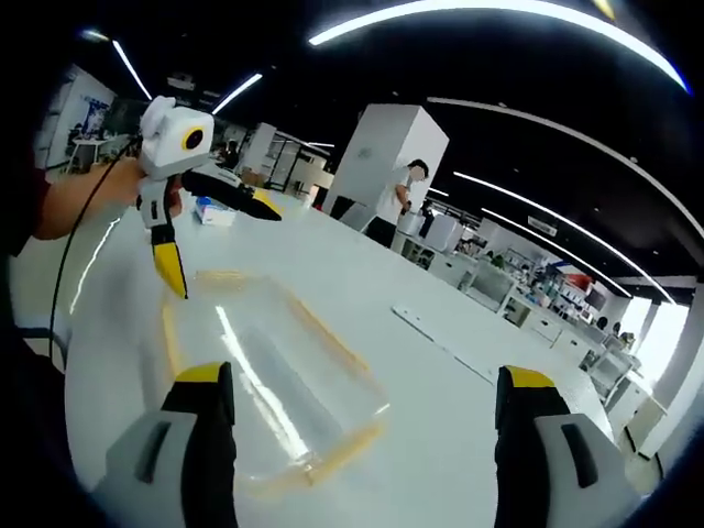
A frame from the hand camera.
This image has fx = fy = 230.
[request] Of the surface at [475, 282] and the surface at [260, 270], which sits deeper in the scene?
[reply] The surface at [475, 282], I'd say.
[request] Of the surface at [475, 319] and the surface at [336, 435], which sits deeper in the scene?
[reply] The surface at [475, 319], I'd say.
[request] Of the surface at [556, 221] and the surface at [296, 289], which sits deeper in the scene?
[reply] The surface at [556, 221], I'd say.
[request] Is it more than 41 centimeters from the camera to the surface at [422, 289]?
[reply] Yes.
